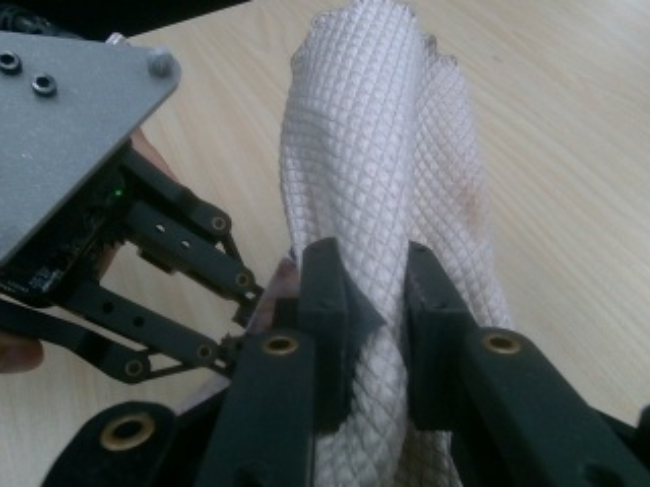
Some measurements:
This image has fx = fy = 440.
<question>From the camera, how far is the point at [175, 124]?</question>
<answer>About 31.7cm</answer>
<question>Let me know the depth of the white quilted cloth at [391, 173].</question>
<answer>About 9.3cm</answer>
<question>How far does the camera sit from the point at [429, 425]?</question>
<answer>About 7.9cm</answer>
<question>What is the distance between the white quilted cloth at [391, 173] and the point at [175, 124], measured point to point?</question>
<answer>About 26.5cm</answer>
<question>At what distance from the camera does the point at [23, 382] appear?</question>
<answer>About 21.8cm</answer>
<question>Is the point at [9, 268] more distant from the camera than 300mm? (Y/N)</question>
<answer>N</answer>
